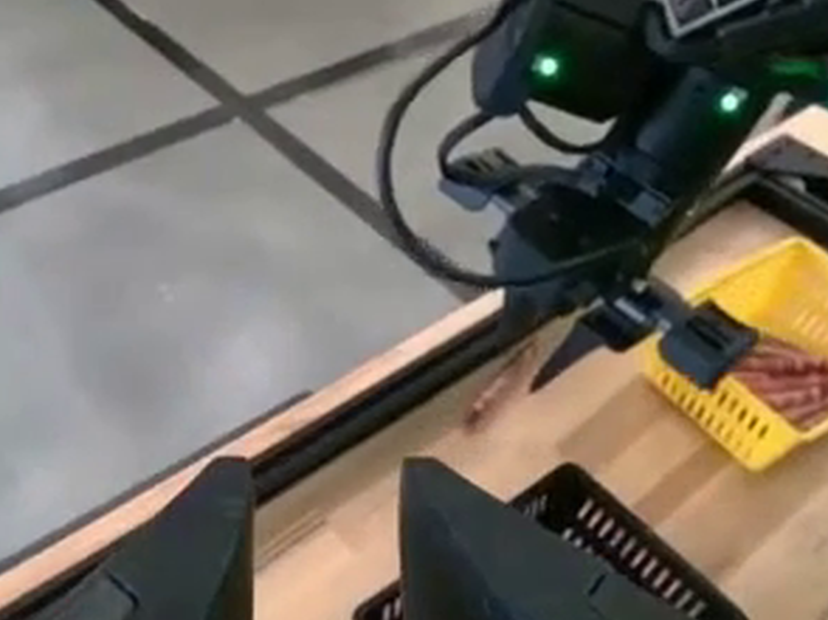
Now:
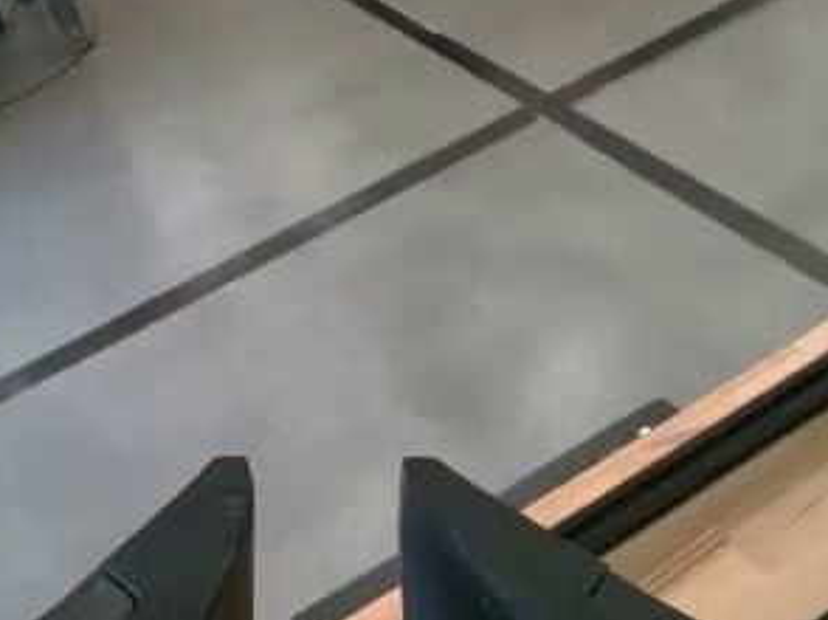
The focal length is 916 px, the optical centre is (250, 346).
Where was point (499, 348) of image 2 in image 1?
[180, 336]
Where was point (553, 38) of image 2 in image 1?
[255, 40]
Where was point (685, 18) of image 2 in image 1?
[372, 46]
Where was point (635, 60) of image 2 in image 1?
[326, 78]
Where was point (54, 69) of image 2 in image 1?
out of view
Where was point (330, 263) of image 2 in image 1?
[19, 239]
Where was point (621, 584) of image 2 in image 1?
on the gripper
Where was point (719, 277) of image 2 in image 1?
[379, 285]
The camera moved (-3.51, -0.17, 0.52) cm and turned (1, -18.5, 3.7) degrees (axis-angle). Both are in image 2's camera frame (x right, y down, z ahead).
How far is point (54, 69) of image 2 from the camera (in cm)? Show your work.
Match in image 1: out of view, so can't triangulate
Depth by eye ~ 292.5 cm
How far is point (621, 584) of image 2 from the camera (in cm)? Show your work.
Match in image 1: it moves with the camera, so can't triangulate
Depth by eye ~ 7.3 cm
